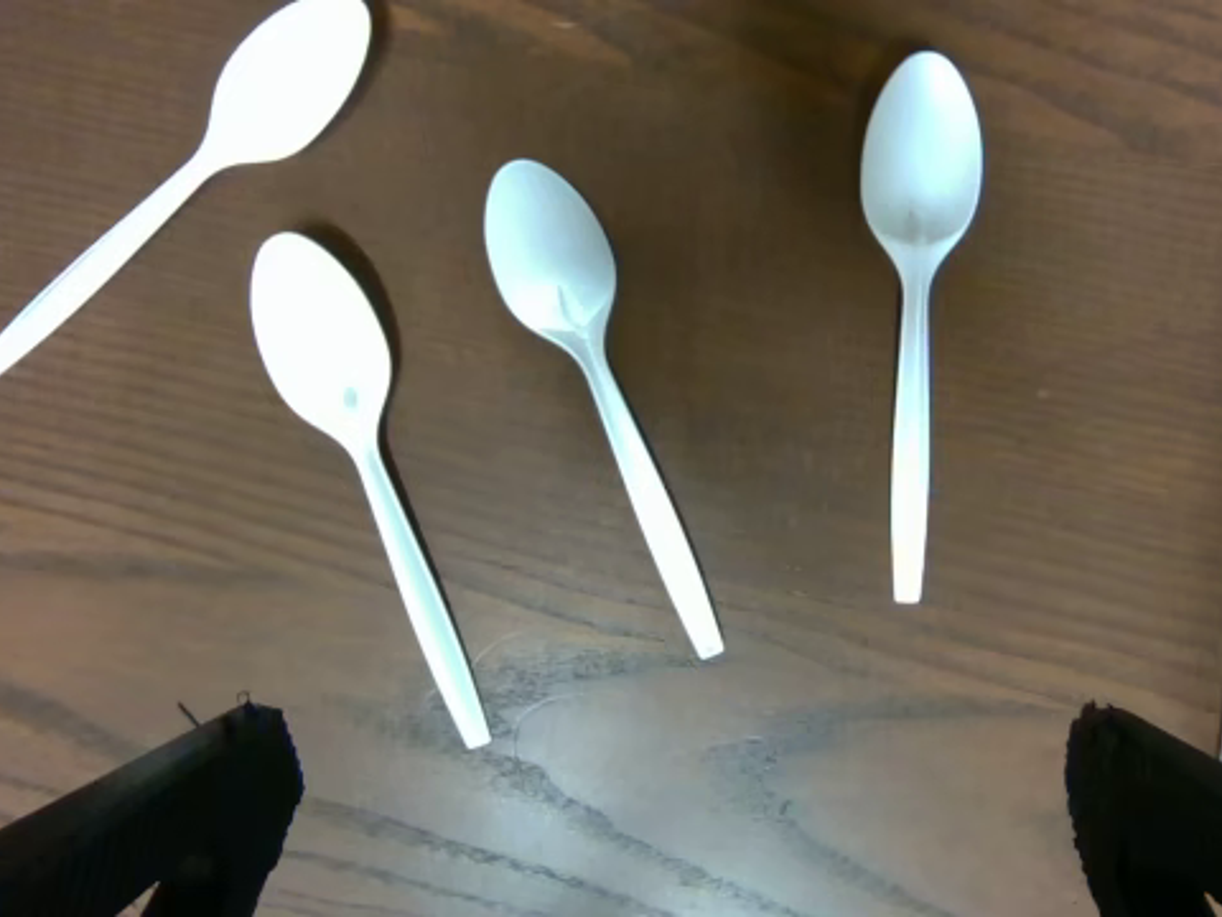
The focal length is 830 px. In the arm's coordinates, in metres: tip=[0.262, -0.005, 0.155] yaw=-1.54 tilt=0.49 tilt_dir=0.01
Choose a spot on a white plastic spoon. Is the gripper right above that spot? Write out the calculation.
White plastic spoon: at (922, 149)
Spot straight below the gripper: (659, 584)
Error right in the image ~ 0.078 m
Error up in the image ~ 0.136 m
Image right, in the arm's axes = (cos(yaw), sin(yaw)) = (cos(-1.54), sin(-1.54)) = (0.031, -1.000)
Image up, in the arm's axes = (-sin(yaw), cos(yaw)) = (1.000, 0.031)
Move = error right * image right + error up * image up = 0.078 * (0.031, -1.000) + 0.136 * (1.000, 0.031) = (0.138, -0.074) m
Goal = tip + move = (0.262, -0.005) + (0.138, -0.074) = (0.400, -0.079) m
Length of the move = sqrt(0.138**2 + (-0.074)**2) = 0.157 m
Lined up (within 0.02 m)? 0.157 >= 0.02, so no
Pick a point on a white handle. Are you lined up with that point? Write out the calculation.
White handle: at (413, 574)
Spot straight below the gripper: (659, 584)
Error right in the image ~ -0.078 m
Error up in the image ~ 0.002 m
Image right, in the arm's axes = (cos(yaw), sin(yaw)) = (cos(-1.54), sin(-1.54)) = (0.031, -1.000)
Image up, in the arm's axes = (-sin(yaw), cos(yaw)) = (1.000, 0.031)
Move = error right * image right + error up * image up = -0.078 * (0.031, -1.000) + 0.002 * (1.000, 0.031) = (0.000, 0.078) m
Goal = tip + move = (0.262, -0.005) + (0.000, 0.078) = (0.262, 0.073) m
Length of the move = sqrt(0.000**2 + 0.078**2) = 0.078 m
Lined up (within 0.02 m)? 0.078 >= 0.02, so no
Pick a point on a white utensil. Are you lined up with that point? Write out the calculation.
White utensil: at (294, 67)
Spot straight below the gripper: (659, 584)
Error right in the image ~ -0.116 m
Error up in the image ~ 0.159 m
Image right, in the arm's axes = (cos(yaw), sin(yaw)) = (cos(-1.54), sin(-1.54)) = (0.031, -1.000)
Image up, in the arm's axes = (-sin(yaw), cos(yaw)) = (1.000, 0.031)
Move = error right * image right + error up * image up = -0.116 * (0.031, -1.000) + 0.159 * (1.000, 0.031) = (0.155, 0.121) m
Goal = tip + move = (0.262, -0.005) + (0.155, 0.121) = (0.417, 0.116) m
Length of the move = sqrt(0.155**2 + 0.121**2) = 0.197 m
Lined up (within 0.02 m)? 0.197 >= 0.02, so no
